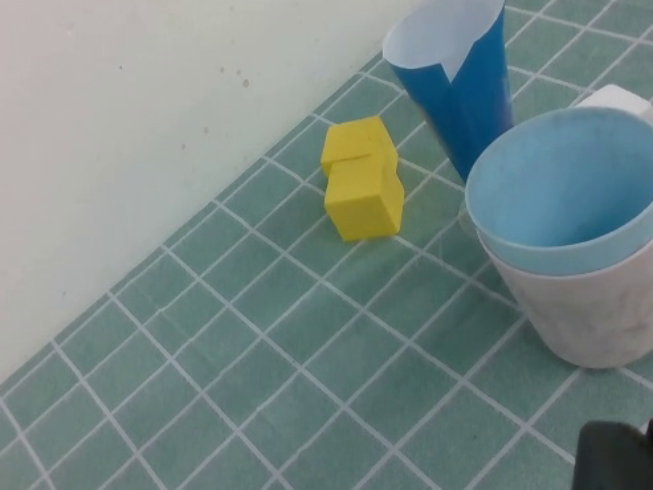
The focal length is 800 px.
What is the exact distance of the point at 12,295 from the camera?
0.53 m

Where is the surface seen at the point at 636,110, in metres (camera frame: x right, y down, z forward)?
(0.167, -0.072, 0.439)

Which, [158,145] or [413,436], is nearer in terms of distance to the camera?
[413,436]

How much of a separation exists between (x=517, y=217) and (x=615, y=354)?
76 millimetres

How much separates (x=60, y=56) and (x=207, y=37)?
9.9 cm

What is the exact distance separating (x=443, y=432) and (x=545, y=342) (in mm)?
68

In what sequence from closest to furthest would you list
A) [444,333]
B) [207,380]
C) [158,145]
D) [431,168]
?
1. [444,333]
2. [207,380]
3. [431,168]
4. [158,145]

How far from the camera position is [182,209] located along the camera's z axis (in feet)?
1.92

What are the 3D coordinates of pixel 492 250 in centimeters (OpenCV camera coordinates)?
(6.8, 0.2, 33.2)

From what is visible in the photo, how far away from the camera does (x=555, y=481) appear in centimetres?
35.0

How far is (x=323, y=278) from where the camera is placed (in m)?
0.49

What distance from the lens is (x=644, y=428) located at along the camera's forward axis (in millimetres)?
346

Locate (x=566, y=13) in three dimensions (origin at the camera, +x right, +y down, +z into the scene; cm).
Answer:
(16.7, -16.1, 57.2)

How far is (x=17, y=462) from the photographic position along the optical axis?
492 mm

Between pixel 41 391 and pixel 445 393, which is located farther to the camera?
pixel 41 391

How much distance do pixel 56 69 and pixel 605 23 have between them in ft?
1.17

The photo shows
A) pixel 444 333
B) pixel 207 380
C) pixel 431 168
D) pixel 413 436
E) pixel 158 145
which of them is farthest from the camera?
pixel 158 145

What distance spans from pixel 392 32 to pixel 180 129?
8.25 inches

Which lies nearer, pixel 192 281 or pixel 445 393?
pixel 445 393

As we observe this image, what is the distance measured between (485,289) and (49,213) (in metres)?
0.28

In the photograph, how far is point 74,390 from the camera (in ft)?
1.69

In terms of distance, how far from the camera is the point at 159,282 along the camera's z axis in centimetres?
55.1

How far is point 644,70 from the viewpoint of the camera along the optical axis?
0.50 meters
